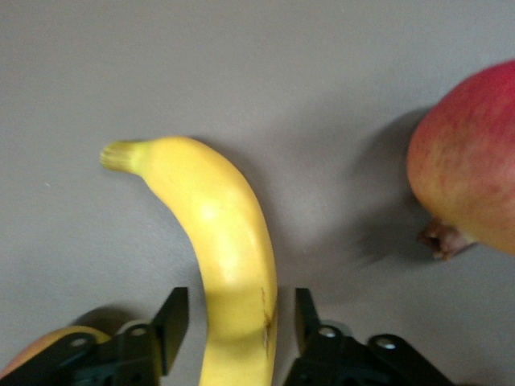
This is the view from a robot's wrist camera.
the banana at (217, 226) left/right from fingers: Left by 0.9 cm.
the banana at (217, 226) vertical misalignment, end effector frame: Up by 5.1 cm.
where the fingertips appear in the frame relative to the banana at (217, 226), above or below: Below.
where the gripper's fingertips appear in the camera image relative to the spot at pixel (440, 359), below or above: Above.
